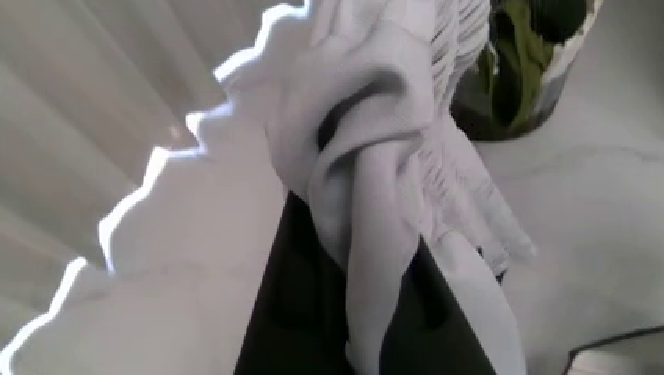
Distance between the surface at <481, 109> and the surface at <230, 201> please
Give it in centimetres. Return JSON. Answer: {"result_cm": 67.9}
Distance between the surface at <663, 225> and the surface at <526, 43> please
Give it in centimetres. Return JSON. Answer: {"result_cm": 57.0}
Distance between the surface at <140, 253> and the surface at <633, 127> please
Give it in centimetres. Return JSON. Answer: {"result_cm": 127.6}
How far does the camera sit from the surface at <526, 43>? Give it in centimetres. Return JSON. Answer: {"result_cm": 85.4}
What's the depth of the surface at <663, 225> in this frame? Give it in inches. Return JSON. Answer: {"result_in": 44.5}
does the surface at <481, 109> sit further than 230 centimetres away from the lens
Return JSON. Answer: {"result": false}
